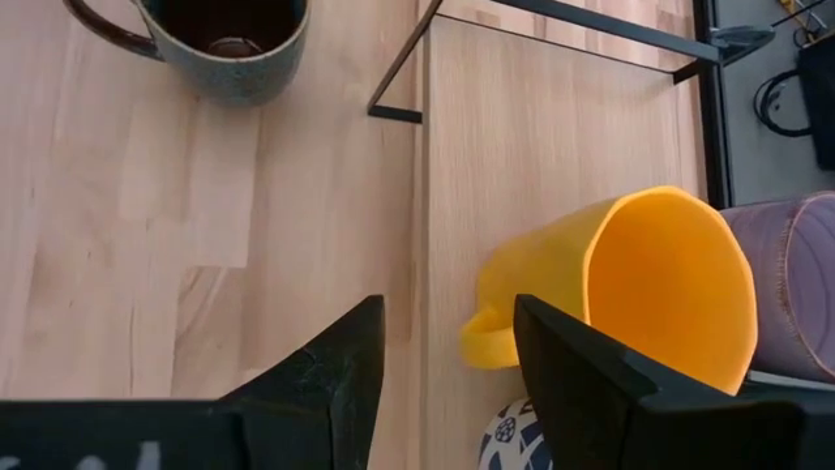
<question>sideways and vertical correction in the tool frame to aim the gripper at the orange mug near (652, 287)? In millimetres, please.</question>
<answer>106 millimetres right; 41 millimetres down</answer>
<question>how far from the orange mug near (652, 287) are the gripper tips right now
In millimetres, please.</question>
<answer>145 millimetres</answer>
